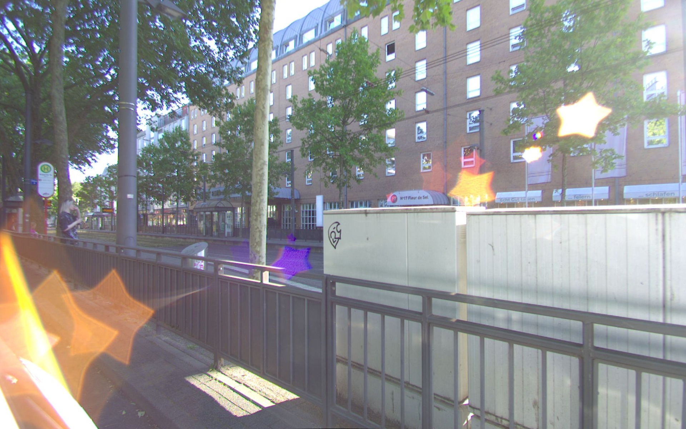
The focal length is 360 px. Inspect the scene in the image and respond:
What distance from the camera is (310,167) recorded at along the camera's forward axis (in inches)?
1673

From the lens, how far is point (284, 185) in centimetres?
4583

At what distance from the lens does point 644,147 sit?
21.8 m

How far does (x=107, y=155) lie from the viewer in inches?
1536

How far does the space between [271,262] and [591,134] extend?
470 inches

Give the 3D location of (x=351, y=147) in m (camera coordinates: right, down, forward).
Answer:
(0.75, -3.61, 20.05)

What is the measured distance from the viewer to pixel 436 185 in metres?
31.2

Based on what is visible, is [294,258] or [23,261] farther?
[294,258]

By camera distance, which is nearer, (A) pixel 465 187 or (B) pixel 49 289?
(B) pixel 49 289

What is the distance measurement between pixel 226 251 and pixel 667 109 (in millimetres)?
19870

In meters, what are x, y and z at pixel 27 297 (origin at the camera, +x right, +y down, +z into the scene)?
(-5.75, 1.52, 6.60)

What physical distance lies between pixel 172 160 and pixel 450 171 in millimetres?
30219

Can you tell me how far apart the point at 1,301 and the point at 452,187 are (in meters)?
28.6

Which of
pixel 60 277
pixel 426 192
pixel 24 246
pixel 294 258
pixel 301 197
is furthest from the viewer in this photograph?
pixel 301 197

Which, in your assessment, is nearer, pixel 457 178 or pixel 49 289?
pixel 49 289

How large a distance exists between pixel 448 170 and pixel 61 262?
90.9 feet

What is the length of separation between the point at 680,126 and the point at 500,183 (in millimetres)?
10356

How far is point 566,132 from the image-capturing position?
1186 centimetres

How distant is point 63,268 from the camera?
7.73 metres

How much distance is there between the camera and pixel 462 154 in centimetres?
2973

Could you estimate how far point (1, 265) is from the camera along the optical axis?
38.3 feet

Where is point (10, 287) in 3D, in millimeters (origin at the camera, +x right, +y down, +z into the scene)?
(-7594, 1662, 8264)

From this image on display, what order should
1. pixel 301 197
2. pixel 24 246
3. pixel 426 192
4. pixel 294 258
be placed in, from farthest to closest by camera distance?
1. pixel 301 197
2. pixel 426 192
3. pixel 294 258
4. pixel 24 246
